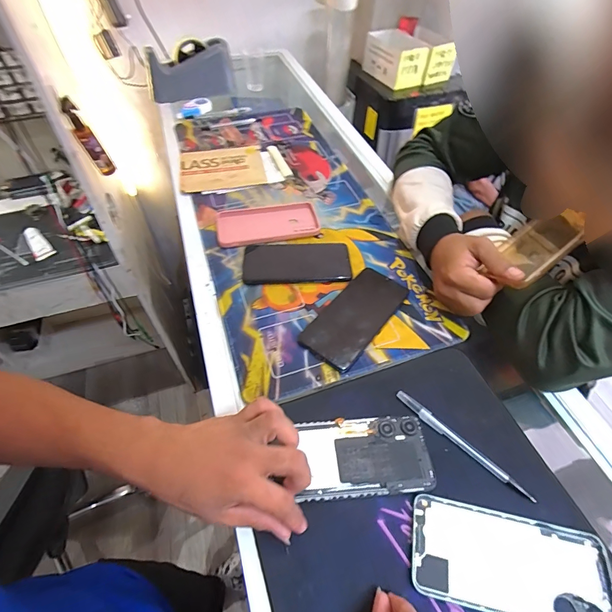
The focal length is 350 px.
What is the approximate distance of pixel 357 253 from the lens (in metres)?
0.546

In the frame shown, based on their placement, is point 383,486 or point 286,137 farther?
point 286,137

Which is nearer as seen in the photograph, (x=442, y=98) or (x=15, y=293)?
(x=15, y=293)

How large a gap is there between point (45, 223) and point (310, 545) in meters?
1.030

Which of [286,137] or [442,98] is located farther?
[442,98]

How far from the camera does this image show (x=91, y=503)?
3.742ft

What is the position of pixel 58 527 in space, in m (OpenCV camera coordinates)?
(-0.546, 0.488, 0.777)

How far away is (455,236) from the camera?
451 millimetres

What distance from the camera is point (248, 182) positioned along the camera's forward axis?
0.655 metres

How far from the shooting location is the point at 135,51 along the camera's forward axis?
2.932 ft

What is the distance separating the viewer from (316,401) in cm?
39.6

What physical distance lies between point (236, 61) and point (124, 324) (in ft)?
2.733

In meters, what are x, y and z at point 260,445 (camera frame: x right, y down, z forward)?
(-0.039, 0.118, 0.298)

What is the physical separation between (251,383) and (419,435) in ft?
0.630

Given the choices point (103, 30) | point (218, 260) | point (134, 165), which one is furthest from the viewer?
point (134, 165)

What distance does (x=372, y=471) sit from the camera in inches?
13.60

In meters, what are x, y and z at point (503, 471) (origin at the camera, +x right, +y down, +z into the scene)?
(0.198, 0.166, 0.353)

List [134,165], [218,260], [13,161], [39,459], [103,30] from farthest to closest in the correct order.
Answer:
[134,165]
[13,161]
[103,30]
[218,260]
[39,459]

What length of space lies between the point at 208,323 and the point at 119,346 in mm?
1286

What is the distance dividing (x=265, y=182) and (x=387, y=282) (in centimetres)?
31.3

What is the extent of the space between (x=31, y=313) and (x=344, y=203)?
32.76 inches

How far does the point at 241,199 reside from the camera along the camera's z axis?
621 mm

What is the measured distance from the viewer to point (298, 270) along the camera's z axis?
515 millimetres
